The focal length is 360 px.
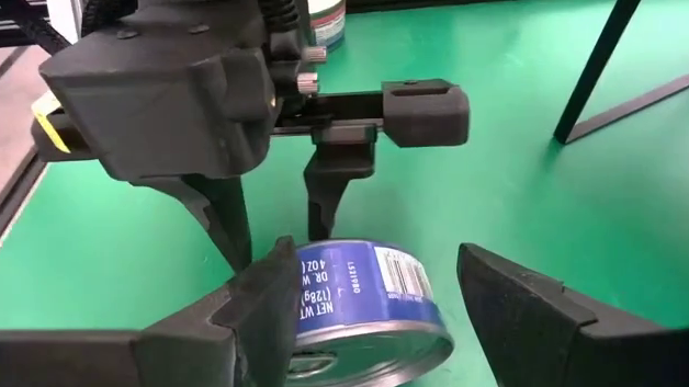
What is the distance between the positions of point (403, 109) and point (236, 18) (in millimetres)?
64

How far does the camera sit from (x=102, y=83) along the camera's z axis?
8.4 centimetres

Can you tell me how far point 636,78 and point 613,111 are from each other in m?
0.056

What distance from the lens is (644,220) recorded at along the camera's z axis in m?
0.205

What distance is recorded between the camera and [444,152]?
0.821 feet

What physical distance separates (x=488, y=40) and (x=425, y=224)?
0.223 m

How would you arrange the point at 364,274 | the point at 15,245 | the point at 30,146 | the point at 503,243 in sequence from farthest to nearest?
the point at 30,146 → the point at 15,245 → the point at 503,243 → the point at 364,274

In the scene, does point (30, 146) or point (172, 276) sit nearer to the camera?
point (172, 276)

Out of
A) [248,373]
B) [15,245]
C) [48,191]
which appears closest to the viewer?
[248,373]

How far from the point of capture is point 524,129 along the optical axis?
25.8cm

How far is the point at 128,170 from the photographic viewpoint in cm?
10.1

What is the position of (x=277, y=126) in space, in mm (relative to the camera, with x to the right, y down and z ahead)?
(-30, -30, 158)

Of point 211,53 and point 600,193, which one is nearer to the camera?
point 211,53

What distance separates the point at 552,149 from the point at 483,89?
78 millimetres

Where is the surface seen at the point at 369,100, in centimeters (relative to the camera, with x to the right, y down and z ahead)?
(1.1, -4.1, 15.4)

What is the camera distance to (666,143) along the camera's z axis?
24.1 centimetres

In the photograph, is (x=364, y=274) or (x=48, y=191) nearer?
(x=364, y=274)

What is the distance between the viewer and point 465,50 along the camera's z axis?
32.6 cm

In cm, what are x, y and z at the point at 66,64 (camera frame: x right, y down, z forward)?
(-6.8, -3.2, 8.7)

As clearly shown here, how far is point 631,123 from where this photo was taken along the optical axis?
0.836ft

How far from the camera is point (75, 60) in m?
0.088

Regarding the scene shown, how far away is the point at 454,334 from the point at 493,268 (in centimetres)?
10.8

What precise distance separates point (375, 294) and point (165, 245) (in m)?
0.164
